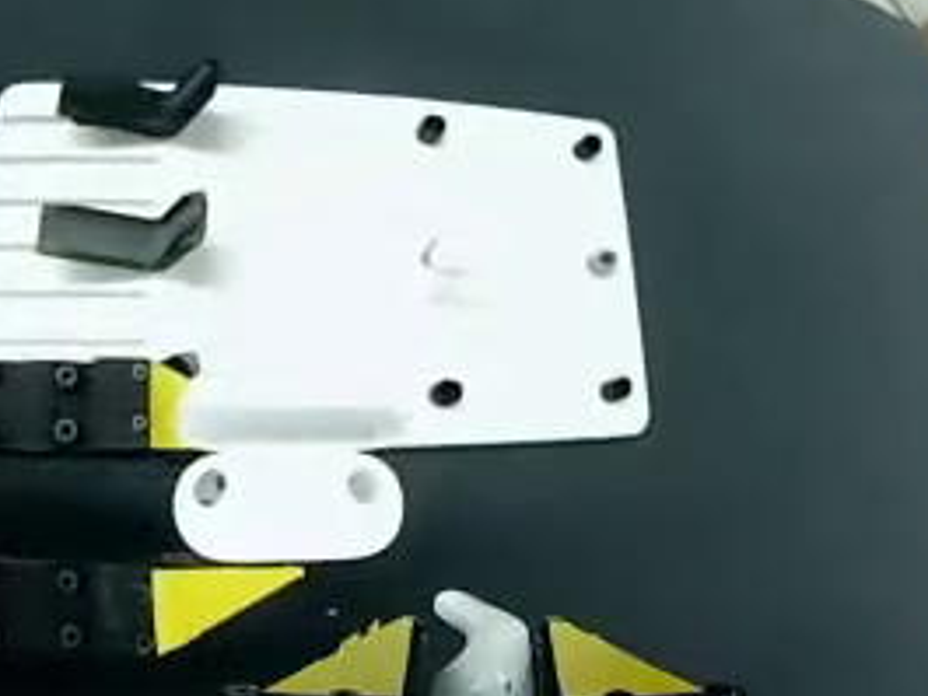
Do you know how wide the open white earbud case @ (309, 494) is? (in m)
The open white earbud case @ (309, 494) is roughly 0.025 m across.

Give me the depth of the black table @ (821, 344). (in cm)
The camera sees the black table @ (821, 344) at a depth of 39.8 cm.

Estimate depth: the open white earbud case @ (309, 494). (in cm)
Looking through the camera, the open white earbud case @ (309, 494) is about 15.4 cm away.

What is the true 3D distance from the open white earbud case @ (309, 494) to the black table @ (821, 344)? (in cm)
Straight-line distance, the open white earbud case @ (309, 494) to the black table @ (821, 344): 33.9 cm.

